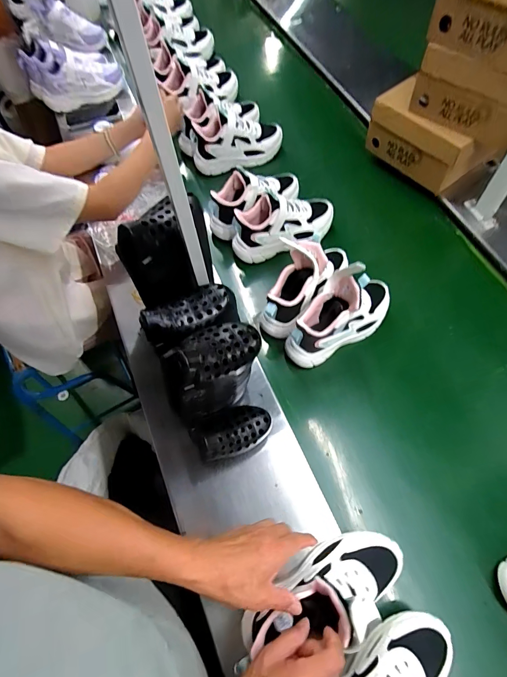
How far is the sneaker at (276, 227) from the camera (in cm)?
76.2
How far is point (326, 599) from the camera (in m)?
0.407
